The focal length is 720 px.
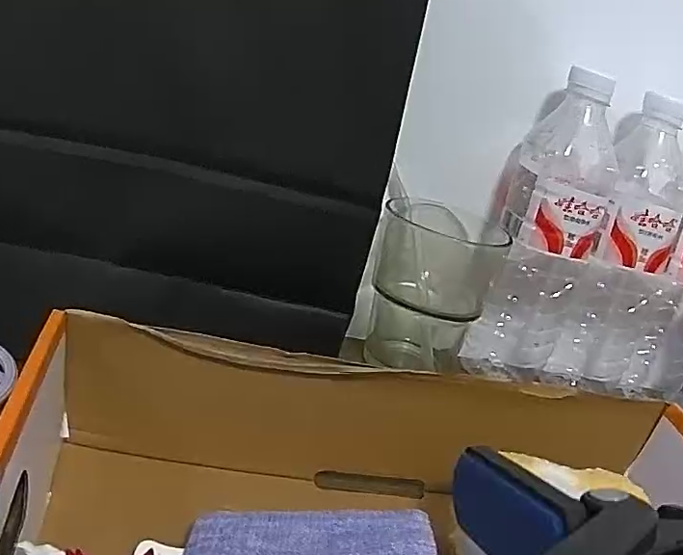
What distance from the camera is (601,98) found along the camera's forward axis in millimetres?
450

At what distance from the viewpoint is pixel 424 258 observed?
1.591 feet

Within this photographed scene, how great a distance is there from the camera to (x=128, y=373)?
0.31m

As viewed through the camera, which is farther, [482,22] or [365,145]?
[482,22]

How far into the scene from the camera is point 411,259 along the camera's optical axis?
0.48 metres

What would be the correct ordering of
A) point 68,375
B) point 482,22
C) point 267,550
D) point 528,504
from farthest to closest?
1. point 482,22
2. point 68,375
3. point 267,550
4. point 528,504

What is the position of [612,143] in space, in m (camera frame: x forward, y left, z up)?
(0.488, -0.197, 0.095)

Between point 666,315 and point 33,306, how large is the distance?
434mm

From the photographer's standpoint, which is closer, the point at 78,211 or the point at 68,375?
the point at 68,375

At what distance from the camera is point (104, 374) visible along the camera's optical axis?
312 mm

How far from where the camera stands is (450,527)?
34.4 centimetres

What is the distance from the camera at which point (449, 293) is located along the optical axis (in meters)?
0.48

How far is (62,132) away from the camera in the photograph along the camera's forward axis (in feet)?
1.14

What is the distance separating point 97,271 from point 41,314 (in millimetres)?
40

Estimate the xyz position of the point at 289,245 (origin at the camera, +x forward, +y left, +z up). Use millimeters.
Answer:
(382, 27, 17)

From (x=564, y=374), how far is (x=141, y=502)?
1.107 feet

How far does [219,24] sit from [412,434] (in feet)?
0.73

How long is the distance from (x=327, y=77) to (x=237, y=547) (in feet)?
0.74

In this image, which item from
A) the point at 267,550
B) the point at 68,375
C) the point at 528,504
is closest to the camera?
the point at 528,504

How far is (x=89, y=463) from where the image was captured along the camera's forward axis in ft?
1.03

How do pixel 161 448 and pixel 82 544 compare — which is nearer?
pixel 82 544

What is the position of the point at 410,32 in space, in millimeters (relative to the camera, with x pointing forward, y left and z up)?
(347, -37, 122)

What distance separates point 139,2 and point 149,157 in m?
0.08
